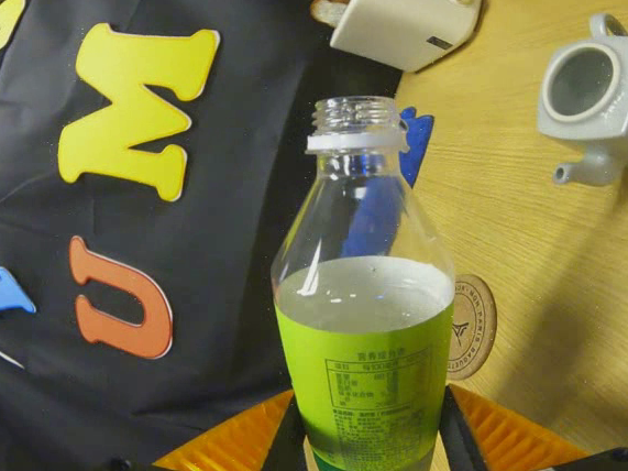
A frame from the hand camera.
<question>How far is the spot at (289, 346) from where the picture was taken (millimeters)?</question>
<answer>Close to 101 millimeters.</answer>
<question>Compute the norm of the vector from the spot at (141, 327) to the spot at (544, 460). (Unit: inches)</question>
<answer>Close to 28.9 inches.</answer>
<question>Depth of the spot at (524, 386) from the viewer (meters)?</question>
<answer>Depth: 0.181 meters.</answer>
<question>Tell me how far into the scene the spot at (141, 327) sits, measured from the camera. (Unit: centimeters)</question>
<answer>The spot at (141, 327) sits about 64.1 centimeters away.</answer>
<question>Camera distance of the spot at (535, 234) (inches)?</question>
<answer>8.5 inches or so.</answer>
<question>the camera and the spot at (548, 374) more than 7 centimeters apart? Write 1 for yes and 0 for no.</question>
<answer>1</answer>
